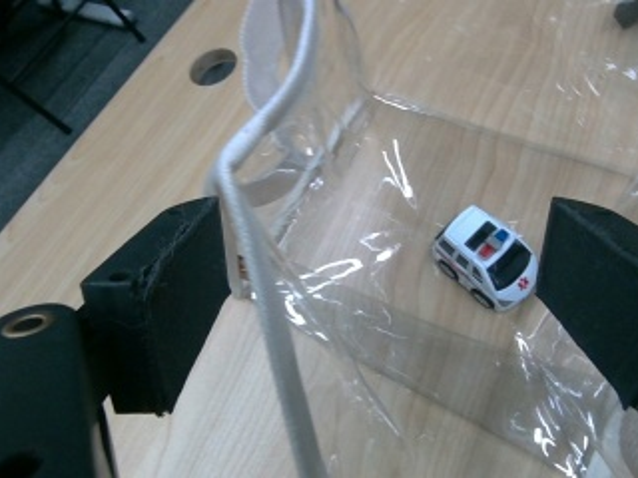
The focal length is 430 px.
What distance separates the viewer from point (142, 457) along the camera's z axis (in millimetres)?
287

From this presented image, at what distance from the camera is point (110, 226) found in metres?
0.378

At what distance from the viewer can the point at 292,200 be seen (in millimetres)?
337

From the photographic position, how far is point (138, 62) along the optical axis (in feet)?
5.151

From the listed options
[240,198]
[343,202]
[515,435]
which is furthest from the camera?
[343,202]

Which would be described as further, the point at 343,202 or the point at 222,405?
the point at 343,202

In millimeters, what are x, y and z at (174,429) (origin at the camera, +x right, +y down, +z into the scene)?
(-93, 124, 289)

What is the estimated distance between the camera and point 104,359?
0.075 meters

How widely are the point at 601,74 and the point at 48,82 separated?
1839 millimetres

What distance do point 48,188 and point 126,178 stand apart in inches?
3.17

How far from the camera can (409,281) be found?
288mm

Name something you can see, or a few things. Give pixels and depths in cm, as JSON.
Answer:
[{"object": "toy car", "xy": [485, 257], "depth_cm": 23.9}]

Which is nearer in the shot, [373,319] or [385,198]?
[373,319]

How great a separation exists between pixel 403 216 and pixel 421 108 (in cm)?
9.9

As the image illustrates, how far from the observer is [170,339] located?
80mm

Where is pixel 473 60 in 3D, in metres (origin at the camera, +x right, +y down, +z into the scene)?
(0.130, -0.150, 0.352)

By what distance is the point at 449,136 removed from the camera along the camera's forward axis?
0.327 metres

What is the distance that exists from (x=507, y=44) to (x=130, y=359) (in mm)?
381
